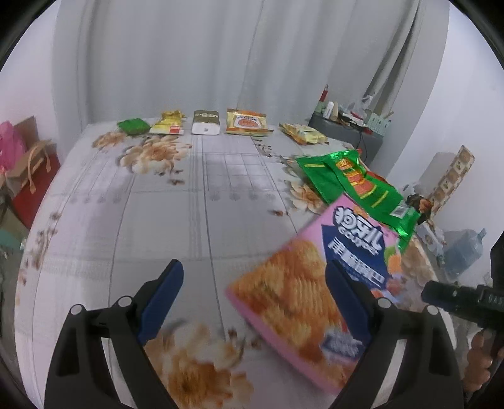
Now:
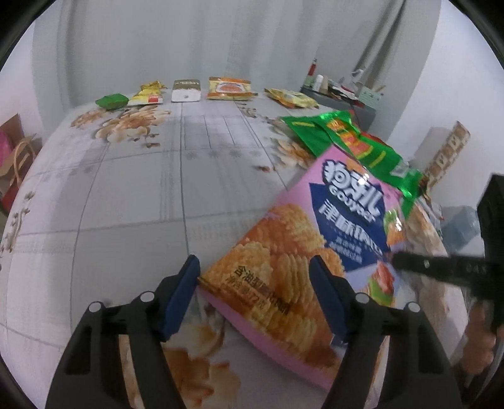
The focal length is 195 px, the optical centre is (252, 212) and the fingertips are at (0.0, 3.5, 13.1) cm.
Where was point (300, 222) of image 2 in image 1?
[311, 253]
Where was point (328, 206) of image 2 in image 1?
[336, 243]
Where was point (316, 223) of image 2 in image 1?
[324, 256]
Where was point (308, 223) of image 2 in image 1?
[318, 255]
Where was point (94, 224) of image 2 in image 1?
[128, 255]
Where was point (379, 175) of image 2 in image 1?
[380, 217]
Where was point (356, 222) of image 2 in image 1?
[360, 255]
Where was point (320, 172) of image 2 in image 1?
[331, 216]
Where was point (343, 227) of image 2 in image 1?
[348, 260]
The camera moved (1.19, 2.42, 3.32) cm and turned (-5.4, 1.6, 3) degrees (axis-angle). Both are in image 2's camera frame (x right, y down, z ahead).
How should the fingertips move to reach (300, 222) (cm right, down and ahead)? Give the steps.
Same point in image 1: (311, 253)
Lens distortion: too large to triangulate
Depth by eye ≈ 15.1 cm
Right of the camera = (x - centre x) * depth / focal length = (300 - 252) * 15.1 / 195 = 3.7 cm
Down from the camera = (y - centre y) * depth / focal length = (222 - 212) * 15.1 / 195 = 0.8 cm
From the fingertips = (right, down, depth) - fingertips = (3.7, 0.8, 15.1) - (0.0, 3.5, 13.1) = (3.7, -2.7, 2.0) cm
Is that point where the fingertips would close? no
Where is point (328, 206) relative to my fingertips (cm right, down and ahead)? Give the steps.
Same point in image 1: (336, 243)
Lens distortion: too large to triangulate
Depth by eye ≈ 16.5 cm
Right of the camera ≈ 6.8 cm
Down from the camera ≈ -0.5 cm
From the fingertips = (right, down, depth) - fingertips = (6.8, -0.5, 16.5) - (0.0, 3.5, 13.1) = (6.8, -4.0, 3.4) cm
Is that point where the fingertips would close? no
